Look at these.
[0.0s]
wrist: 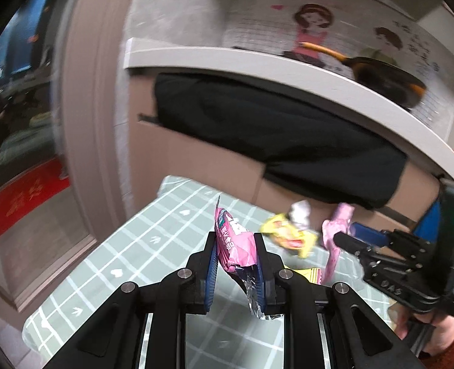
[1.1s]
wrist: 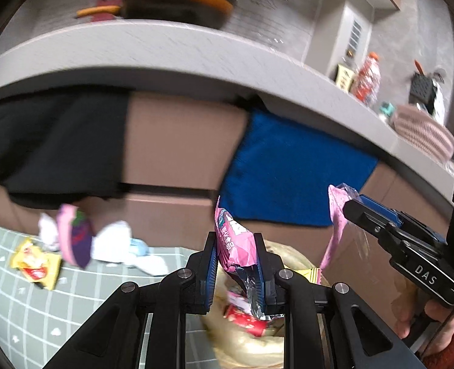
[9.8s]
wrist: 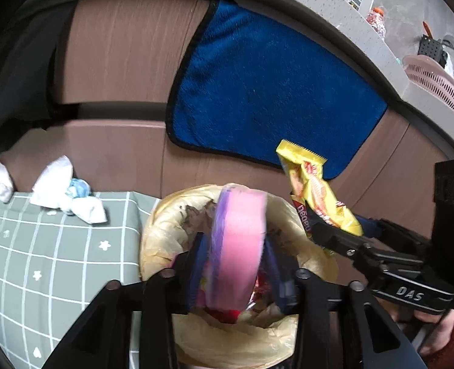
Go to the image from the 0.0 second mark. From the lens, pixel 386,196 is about 284 millimetres away.
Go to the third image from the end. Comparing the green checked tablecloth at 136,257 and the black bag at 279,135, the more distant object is the black bag.
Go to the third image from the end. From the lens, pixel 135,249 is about 278 millimetres away.
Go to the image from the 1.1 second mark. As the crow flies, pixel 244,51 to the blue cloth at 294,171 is 201 millimetres.
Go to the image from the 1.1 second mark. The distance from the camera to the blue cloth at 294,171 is 293 millimetres.
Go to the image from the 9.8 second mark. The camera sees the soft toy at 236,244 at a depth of 100 millimetres.
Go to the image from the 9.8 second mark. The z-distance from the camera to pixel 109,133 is 189 millimetres.
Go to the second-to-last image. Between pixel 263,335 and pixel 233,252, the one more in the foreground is pixel 233,252.
